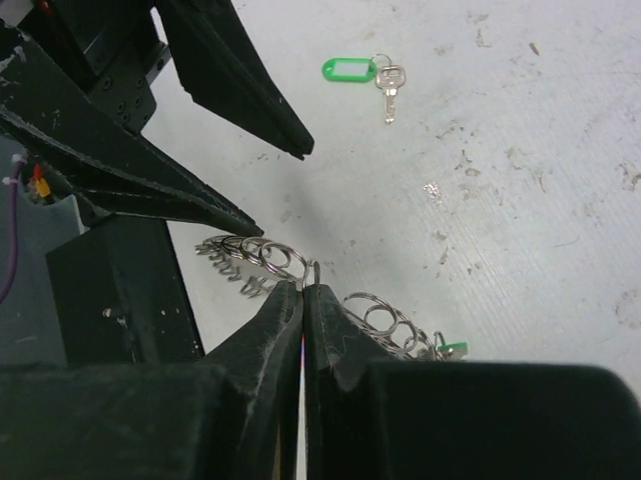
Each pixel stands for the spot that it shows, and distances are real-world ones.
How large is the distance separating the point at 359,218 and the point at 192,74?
0.188m

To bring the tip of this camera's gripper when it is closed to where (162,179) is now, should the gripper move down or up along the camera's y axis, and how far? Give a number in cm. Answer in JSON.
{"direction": "up", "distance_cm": 4.1}

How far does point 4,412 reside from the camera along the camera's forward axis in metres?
0.031

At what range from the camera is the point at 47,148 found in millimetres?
141

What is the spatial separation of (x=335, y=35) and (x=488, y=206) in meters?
0.208

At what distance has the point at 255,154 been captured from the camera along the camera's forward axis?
0.392m

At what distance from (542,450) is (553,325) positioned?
12.14 inches

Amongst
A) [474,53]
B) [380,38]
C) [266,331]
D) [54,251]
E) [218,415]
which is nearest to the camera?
[218,415]

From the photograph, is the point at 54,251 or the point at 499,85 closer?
the point at 499,85

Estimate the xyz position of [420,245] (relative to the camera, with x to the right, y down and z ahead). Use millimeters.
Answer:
(76, 4, 335)

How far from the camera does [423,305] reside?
325 millimetres

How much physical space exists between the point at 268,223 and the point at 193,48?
204mm

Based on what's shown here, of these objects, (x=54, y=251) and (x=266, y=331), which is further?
(x=54, y=251)

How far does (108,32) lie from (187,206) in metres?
0.071

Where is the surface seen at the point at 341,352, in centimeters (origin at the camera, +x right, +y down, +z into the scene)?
(0.4, 2.2, 8.5)

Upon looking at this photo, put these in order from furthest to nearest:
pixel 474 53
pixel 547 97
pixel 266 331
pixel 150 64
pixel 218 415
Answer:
pixel 474 53 → pixel 547 97 → pixel 150 64 → pixel 266 331 → pixel 218 415

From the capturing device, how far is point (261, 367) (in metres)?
0.076

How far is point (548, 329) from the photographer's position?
0.300m

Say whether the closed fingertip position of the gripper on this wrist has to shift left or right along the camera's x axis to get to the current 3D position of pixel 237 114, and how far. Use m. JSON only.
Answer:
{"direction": "left", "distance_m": 0.034}

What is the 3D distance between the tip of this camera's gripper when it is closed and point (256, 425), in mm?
97

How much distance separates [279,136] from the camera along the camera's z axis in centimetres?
21.1

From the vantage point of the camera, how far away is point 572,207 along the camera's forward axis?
12.28 inches

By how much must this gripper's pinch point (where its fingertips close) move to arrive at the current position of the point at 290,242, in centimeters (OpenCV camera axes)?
(-1.9, -1.6, 21.6)

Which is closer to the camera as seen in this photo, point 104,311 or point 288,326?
point 288,326

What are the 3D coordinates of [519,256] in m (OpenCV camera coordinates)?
(0.143, 0.012, 0.314)

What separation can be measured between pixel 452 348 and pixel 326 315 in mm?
231

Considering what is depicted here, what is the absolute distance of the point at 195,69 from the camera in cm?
19.5
